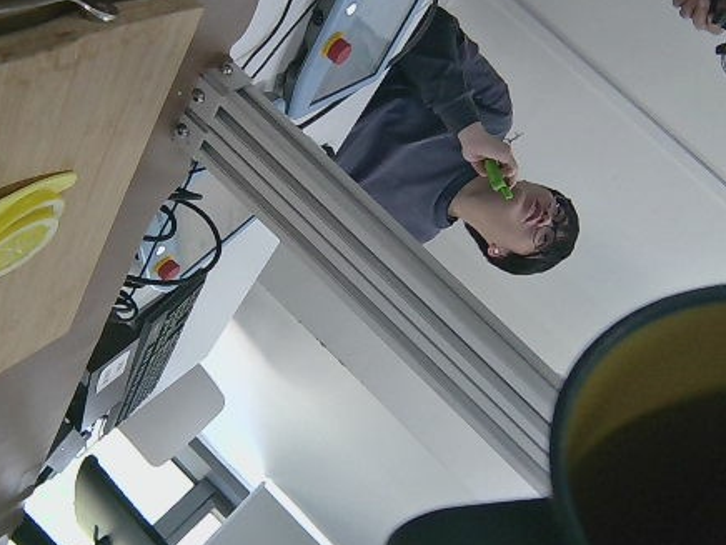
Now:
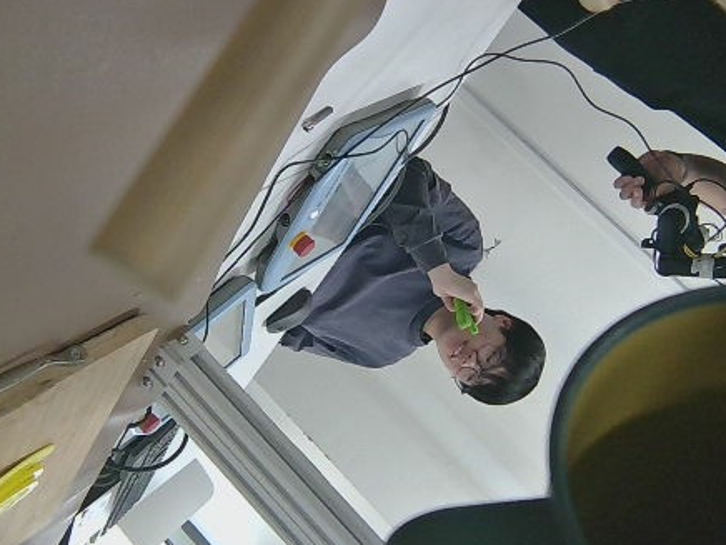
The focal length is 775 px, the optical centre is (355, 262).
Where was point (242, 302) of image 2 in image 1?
hidden
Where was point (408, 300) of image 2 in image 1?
[434, 174]
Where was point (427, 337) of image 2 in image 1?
[452, 217]
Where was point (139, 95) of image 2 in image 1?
out of view
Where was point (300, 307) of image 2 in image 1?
hidden
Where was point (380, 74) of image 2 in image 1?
out of view
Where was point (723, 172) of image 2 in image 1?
out of view
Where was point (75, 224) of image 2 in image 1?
out of view
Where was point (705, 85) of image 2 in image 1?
out of view
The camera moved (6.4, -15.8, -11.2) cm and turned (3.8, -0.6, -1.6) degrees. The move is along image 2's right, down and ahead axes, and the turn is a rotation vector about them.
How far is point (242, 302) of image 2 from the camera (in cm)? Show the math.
Same point in image 1: hidden, so can't triangulate
Depth by eye ≈ 103.1 cm
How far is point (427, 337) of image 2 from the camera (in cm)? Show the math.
Same point in image 1: (452, 217)
Lens distortion: small
Corrected for the turn = (452, 217) rotated by (-3.8, 0.6, 1.6) degrees = (461, 271)
Parallax in y = 271 − 337 = -66 px
Pixels from centre = 271 − 262 = 9 px
Depth = (focal length × move down − pixels from centre × move ahead) ÷ parallax = (775 × (-15.8) − 9 × (-11.2)) ÷ (-66) = (-12245 − (-100.8)) ÷ (-66) = -12144.2 ÷ (-66) = 184.0 cm
